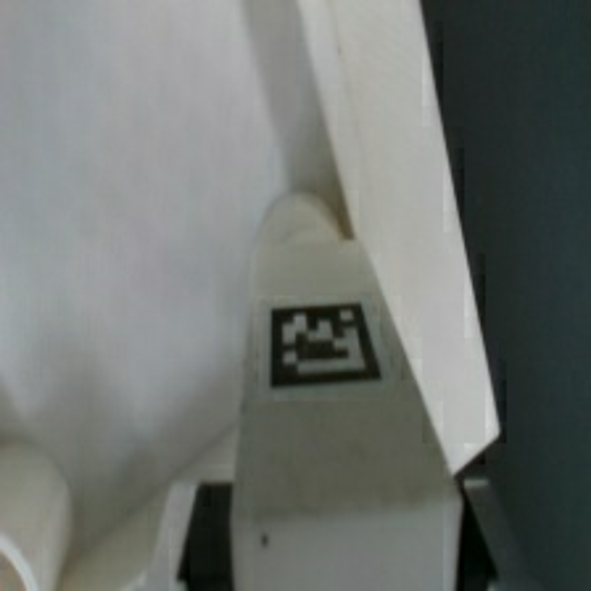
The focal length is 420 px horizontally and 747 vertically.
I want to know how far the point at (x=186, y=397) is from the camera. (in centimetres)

15.3 centimetres.

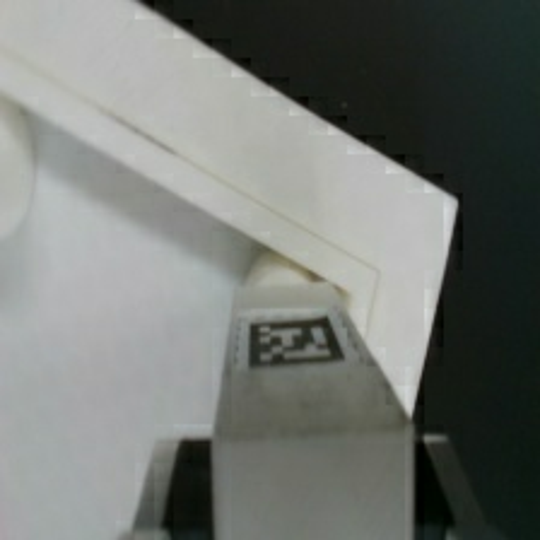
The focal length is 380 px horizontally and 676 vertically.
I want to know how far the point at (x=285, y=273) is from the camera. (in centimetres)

13.3 centimetres.

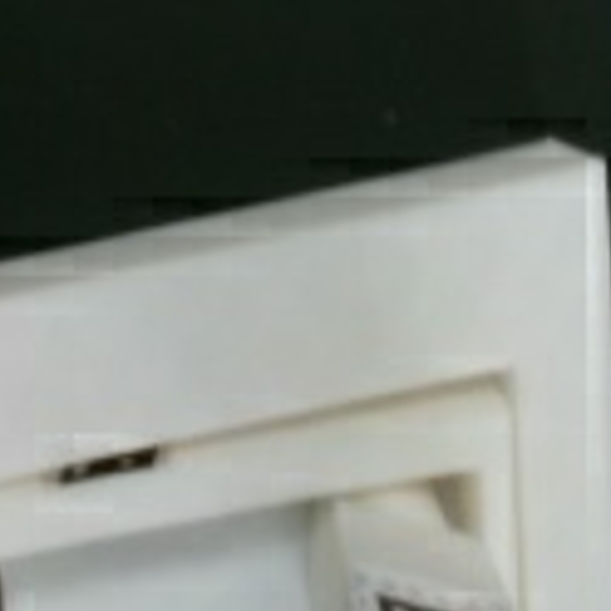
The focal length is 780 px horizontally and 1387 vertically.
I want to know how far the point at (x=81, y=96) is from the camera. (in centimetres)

17.7 centimetres.

